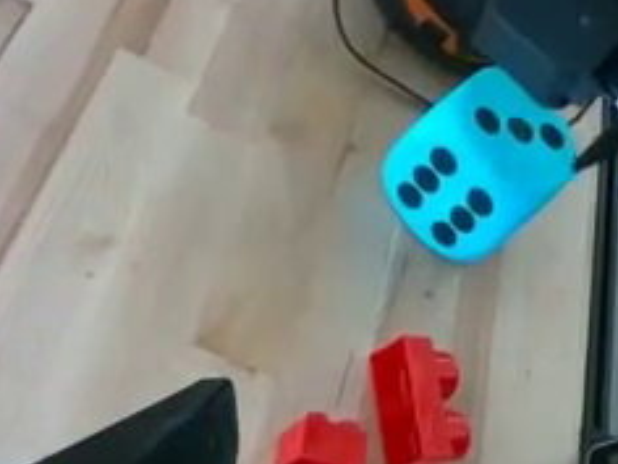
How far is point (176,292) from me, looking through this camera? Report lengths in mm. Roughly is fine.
422
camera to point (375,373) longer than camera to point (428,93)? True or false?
false
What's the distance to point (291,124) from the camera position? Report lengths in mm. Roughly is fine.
497
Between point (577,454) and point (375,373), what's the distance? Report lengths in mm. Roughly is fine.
137
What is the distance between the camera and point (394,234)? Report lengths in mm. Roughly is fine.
491
